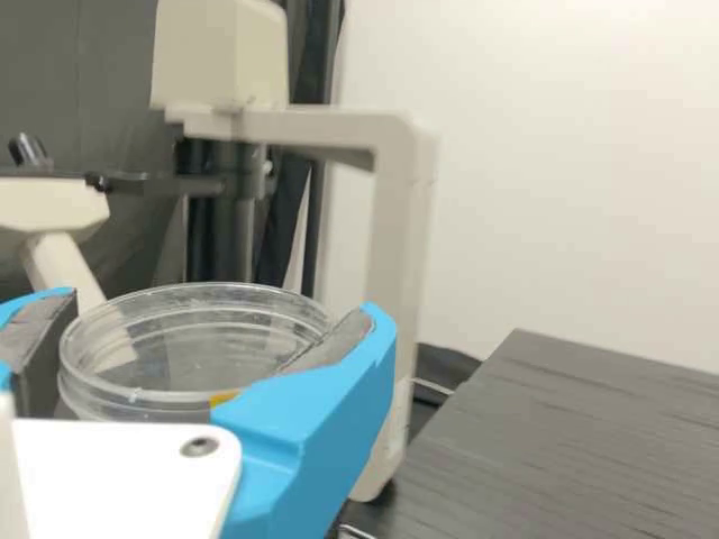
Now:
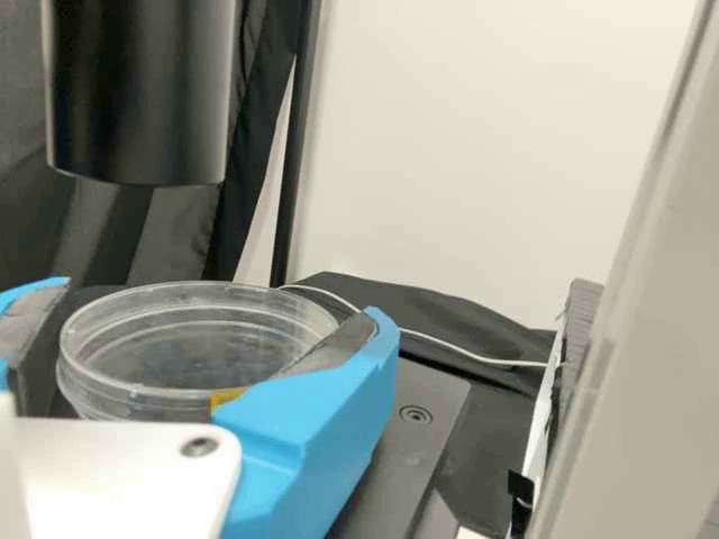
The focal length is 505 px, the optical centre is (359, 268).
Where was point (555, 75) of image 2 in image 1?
[508, 214]
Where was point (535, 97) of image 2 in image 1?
[495, 230]
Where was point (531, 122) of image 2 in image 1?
[495, 249]
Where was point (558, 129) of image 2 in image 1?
[516, 253]
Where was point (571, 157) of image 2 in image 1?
[529, 275]
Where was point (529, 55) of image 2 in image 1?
[486, 200]
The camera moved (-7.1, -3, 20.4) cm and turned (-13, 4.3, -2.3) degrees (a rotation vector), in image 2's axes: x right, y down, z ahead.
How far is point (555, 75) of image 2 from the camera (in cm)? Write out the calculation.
In image 1: (508, 214)
Lens distortion: small
Without the rotation = (508, 214) rotated by (13, -4.3, 2.3) degrees = (478, 101)
Parallax in x = 478 - 555 = -77 px
Pixels from centre = 478 - 359 = 119 px
Depth = (focal length * move right - pixels from centre * move ahead) / parallax = (505 * (-7.1) - 119 * 20.4) / (-77) = (-3585.5 - 2427.6) / (-77) = -6013.1 / (-77) = 78.1 cm
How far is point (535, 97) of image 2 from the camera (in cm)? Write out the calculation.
In image 1: (495, 230)
Lens distortion: small
Without the rotation = (495, 230) rotated by (13, -4.3, 2.3) degrees = (464, 117)
Parallax in x = 464 - 535 = -71 px
Pixels from centre = 464 - 359 = 105 px
Depth = (focal length * move right - pixels from centre * move ahead) / parallax = (505 * (-7.1) - 105 * 20.4) / (-71) = (-3585.5 - 2142) / (-71) = -5727.5 / (-71) = 80.7 cm
